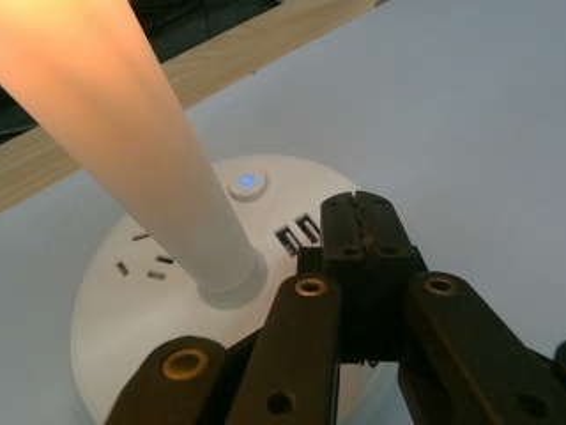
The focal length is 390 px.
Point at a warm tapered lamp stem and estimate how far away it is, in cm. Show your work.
Location: (154, 149)
Opposite edges: (80, 165), (167, 82)
Apparent span = sqrt((167 - 80)^2 + (165 - 82)^2) = 120 px
Real span: about 2.3 cm
Depth = focal length * real span / apparent span = 390 * 2.3 / 120 = 7.5 cm
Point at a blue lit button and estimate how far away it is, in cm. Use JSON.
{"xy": [246, 181], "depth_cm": 15.4}
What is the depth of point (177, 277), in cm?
13.5
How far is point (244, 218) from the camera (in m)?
0.146
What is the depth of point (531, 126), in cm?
19.3
